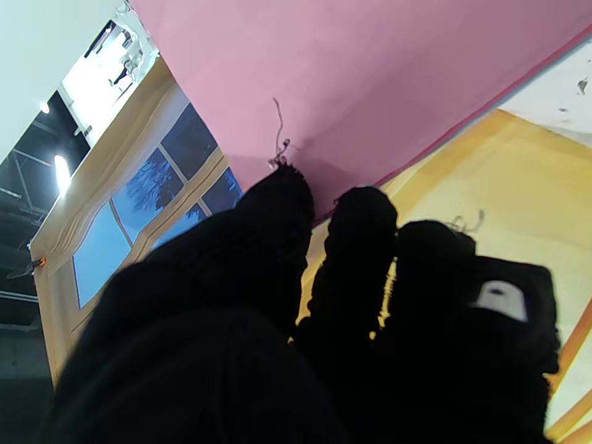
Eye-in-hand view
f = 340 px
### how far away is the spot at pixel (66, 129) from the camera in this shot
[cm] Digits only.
469.8

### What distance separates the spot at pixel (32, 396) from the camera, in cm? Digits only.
213.4

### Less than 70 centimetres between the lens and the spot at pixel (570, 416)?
Yes

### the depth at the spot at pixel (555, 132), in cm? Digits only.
47.5

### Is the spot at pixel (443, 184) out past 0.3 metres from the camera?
Yes

